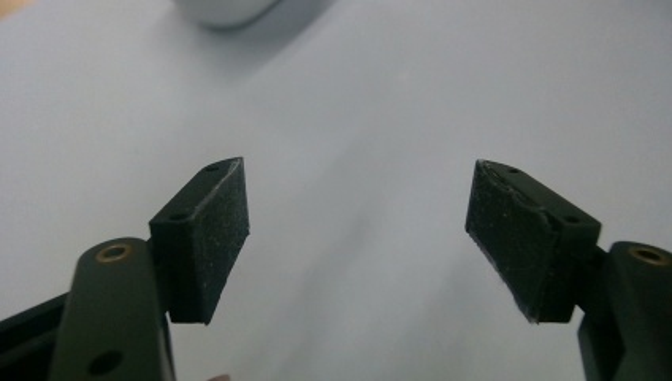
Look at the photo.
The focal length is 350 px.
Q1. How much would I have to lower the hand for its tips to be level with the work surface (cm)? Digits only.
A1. 8.4

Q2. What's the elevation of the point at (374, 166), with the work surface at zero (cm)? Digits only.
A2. 0.0

